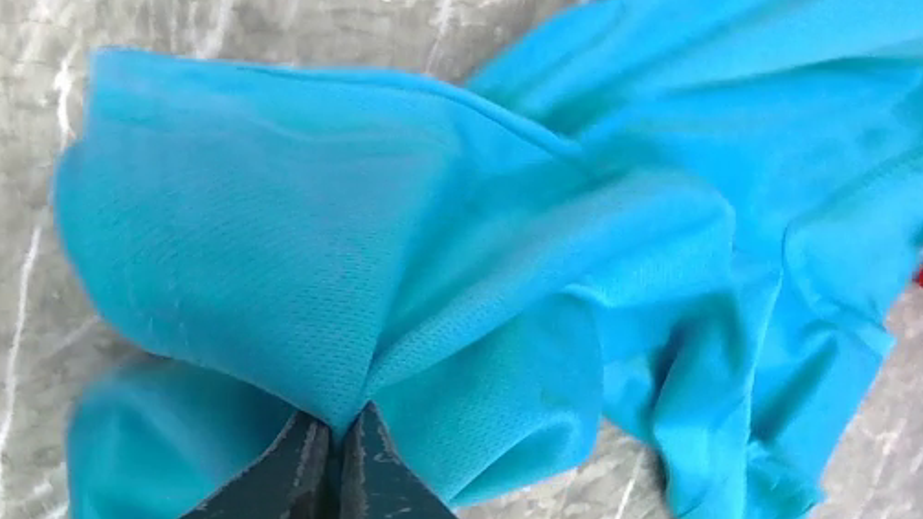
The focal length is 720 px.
Q: I need the distance between the fingertips and the cloth at (659,226). I need it in centimeters. Round it.
A: 13 centimeters
